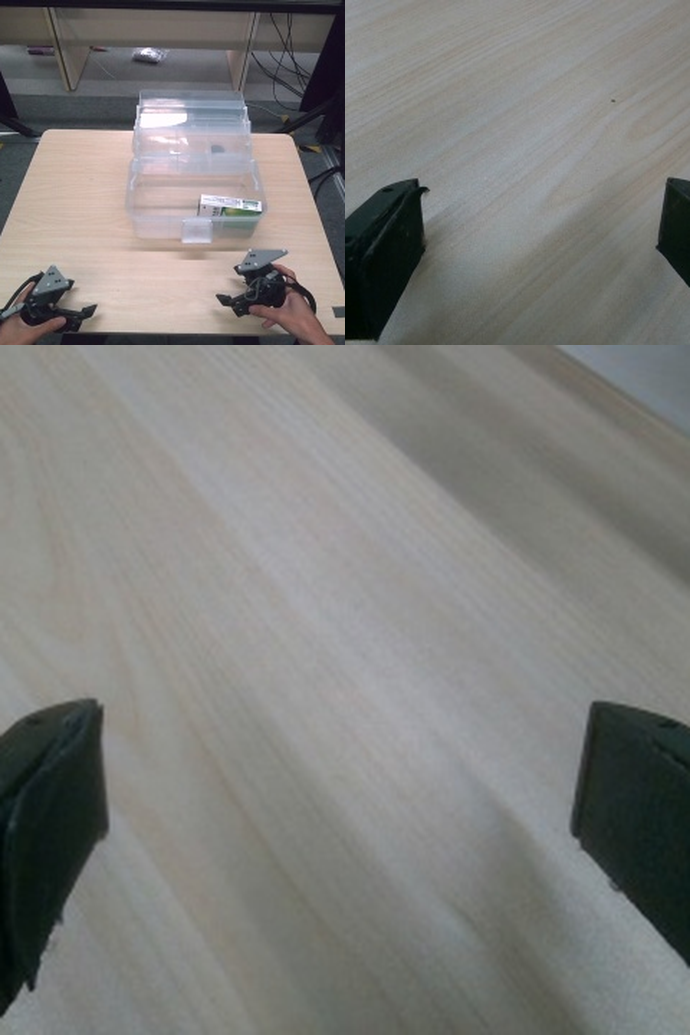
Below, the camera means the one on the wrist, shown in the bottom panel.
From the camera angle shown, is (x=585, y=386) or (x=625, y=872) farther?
(x=585, y=386)

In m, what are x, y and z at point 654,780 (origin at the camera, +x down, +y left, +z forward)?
(0.012, -0.040, 0.085)

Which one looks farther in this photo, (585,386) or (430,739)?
(585,386)

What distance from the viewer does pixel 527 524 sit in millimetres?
161

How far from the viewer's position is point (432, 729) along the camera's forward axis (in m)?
0.140

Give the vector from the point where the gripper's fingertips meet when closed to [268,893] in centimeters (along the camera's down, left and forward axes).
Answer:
(3.5, 1.3, 1.4)

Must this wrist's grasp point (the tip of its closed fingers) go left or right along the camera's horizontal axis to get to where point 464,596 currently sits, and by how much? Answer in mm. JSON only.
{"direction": "right", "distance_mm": 31}

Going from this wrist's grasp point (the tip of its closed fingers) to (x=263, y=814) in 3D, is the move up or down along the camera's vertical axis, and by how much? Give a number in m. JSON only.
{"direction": "down", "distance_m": 0.020}

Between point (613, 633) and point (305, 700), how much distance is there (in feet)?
0.235

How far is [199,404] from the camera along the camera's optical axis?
18.1 cm

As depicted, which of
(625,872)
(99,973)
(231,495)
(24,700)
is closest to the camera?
(625,872)

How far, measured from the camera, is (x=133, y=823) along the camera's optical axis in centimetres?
13.2

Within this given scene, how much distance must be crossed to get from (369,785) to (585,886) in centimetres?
4.6

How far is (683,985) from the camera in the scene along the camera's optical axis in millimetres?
120

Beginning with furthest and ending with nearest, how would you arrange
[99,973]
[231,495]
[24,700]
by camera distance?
1. [231,495]
2. [24,700]
3. [99,973]

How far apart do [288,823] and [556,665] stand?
69mm

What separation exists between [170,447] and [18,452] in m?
0.047

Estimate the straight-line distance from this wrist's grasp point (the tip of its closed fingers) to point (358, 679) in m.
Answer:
0.034

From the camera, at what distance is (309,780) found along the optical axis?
13.6cm

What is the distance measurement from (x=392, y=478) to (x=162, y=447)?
0.219 feet

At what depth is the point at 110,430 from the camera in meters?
0.179

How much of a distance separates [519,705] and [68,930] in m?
0.107

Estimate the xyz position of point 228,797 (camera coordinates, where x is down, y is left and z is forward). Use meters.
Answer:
(0.023, 0.026, 0.134)

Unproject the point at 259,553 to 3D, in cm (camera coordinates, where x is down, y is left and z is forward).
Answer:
(-3.5, 2.2, 16.0)

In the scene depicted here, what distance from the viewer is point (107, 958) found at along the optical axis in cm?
12.1

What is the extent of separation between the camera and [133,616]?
0.153 metres

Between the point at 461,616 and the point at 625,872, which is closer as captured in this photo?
the point at 625,872
